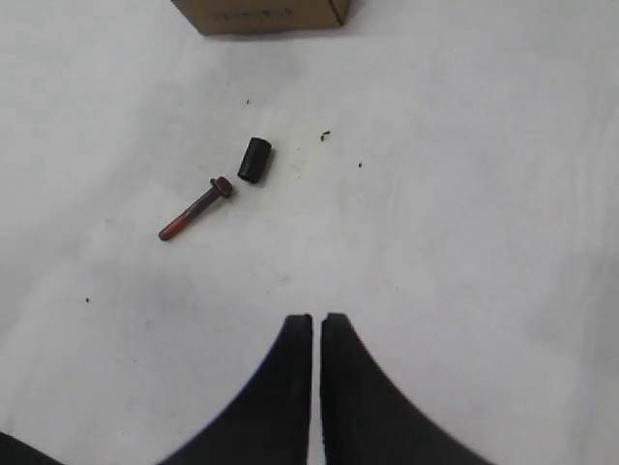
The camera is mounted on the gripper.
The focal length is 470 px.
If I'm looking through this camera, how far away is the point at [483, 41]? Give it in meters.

0.341 meters.

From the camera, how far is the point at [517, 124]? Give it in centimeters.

31.0 centimeters.

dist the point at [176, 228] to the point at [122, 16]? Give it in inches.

10.8 inches.

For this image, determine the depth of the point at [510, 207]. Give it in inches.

11.6 inches.

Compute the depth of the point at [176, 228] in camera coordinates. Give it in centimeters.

37.9 centimeters.

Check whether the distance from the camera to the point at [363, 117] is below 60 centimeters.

Yes.

